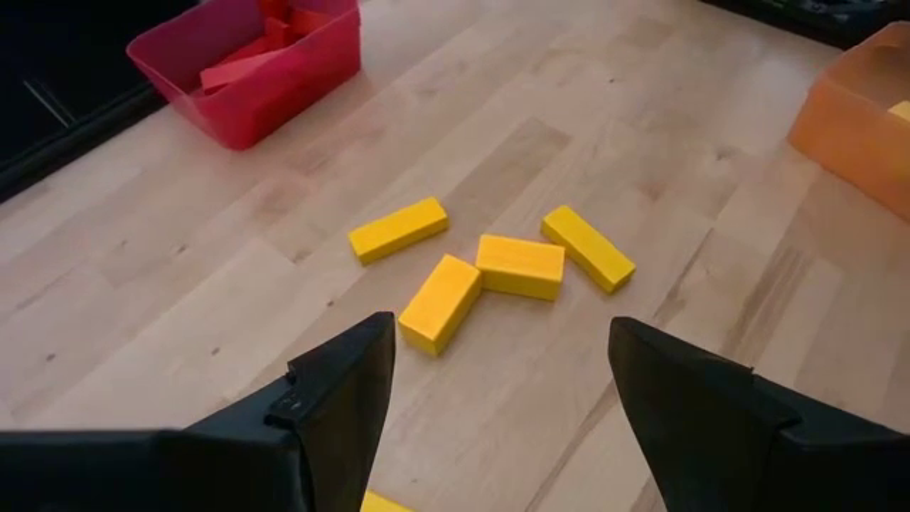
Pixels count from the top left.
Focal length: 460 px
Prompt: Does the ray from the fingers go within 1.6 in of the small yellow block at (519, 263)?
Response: No.

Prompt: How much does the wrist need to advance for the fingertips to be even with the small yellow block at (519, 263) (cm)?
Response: 20.2 cm.

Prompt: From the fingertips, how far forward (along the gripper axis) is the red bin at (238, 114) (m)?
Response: 0.318 m.

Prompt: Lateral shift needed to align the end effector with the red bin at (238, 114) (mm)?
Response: 202 mm left.

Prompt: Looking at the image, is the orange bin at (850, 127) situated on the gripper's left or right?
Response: Right.

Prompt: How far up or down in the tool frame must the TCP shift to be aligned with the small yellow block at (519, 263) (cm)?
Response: 5.5 cm down.

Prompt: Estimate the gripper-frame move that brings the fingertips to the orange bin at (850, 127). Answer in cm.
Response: 30.0 cm right, then 3.2 cm up, then 28.1 cm forward.

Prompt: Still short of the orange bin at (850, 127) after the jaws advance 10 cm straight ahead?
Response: Yes.

